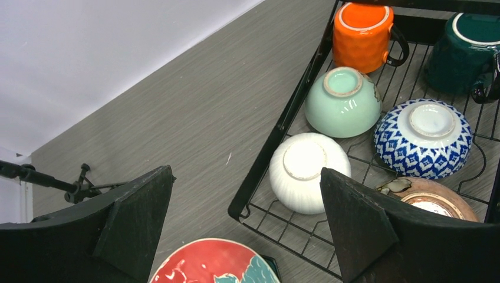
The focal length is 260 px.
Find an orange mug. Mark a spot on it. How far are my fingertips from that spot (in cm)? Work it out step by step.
Where the fingertips would meet: pixel (244, 173), depth ≈ 14.9 cm
Orange mug: pixel (365, 29), depth ≈ 36.0 cm
Ahead = object depth - fingertip depth = 36.0 - 14.9 = 21.1 cm
Right of the fingertips ≈ 16.8 cm
Down from the fingertips ≈ -17.8 cm
Total distance = √(ahead² + right² + down²) = √(21.1² + 16.8² + (-17.8)²) = 32.3 cm
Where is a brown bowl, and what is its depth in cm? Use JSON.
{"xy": [422, 193], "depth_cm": 26.5}
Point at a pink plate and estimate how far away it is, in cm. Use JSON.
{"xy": [214, 260], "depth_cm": 36.1}
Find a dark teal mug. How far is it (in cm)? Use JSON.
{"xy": [462, 65], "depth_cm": 32.1}
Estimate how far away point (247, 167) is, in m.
0.442
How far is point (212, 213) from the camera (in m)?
0.422
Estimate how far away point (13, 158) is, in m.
0.631
